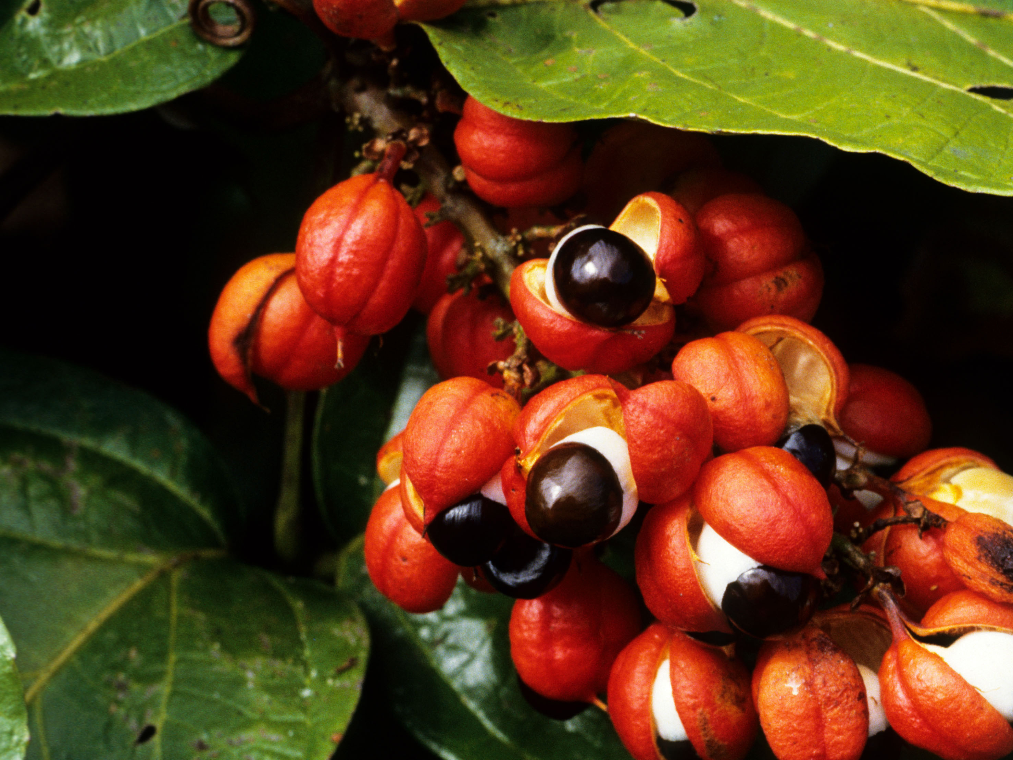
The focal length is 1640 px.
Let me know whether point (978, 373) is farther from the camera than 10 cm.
Yes
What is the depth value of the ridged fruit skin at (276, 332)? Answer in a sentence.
The ridged fruit skin at (276, 332) has a depth from the camera of 21 cm.
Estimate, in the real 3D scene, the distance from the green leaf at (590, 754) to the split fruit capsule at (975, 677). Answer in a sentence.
The vector from the green leaf at (590, 754) to the split fruit capsule at (975, 677) has a length of 7 cm.
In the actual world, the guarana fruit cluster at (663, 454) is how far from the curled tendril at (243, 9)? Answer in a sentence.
A straight line from the guarana fruit cluster at (663, 454) to the curled tendril at (243, 9) would be 9 cm long.
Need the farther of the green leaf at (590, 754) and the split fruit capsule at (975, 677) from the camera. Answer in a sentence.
Ranking the green leaf at (590, 754) and the split fruit capsule at (975, 677) by depth, the farther comes out as the green leaf.
